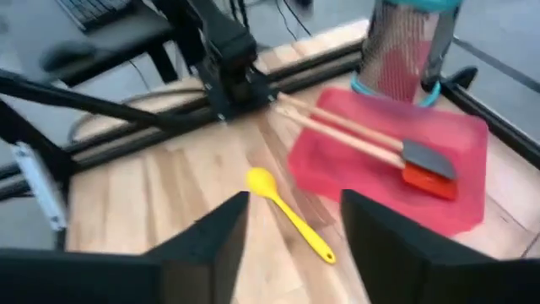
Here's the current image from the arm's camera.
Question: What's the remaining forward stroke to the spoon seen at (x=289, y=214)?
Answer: 26.1 centimeters

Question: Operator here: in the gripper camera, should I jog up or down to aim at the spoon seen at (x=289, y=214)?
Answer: down

